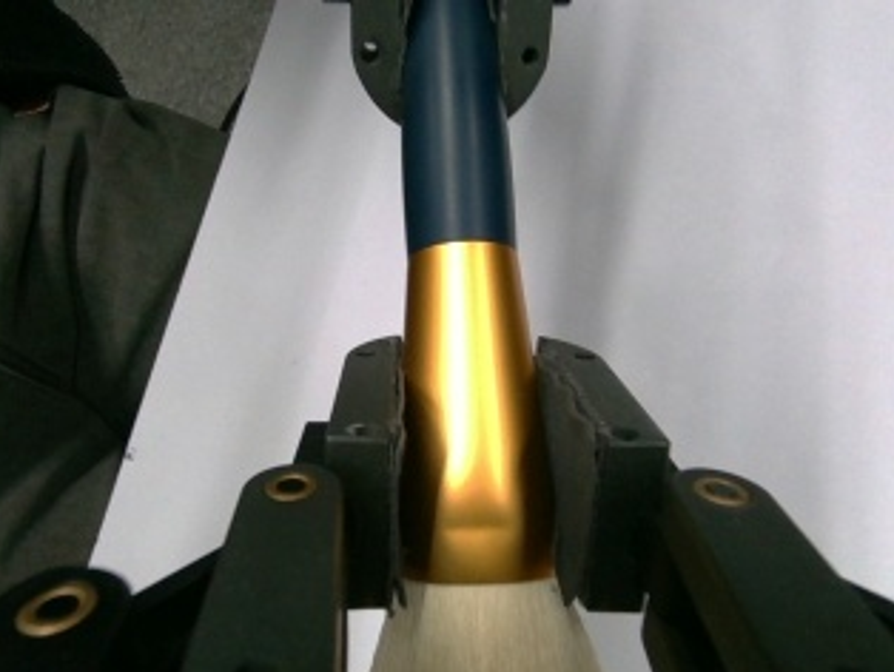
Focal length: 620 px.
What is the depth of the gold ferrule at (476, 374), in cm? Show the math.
Physical size ≈ 5.3 cm
Opposite edges: (476, 243), (476, 582)
Apparent size = 582 - 243 = 339 px
Distance from the camera = focal length * physical size / apparent size = 620 * 5.3 / 339 = 9.7 cm
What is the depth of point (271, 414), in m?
0.195
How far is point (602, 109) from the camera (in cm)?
23.2
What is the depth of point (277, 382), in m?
0.198
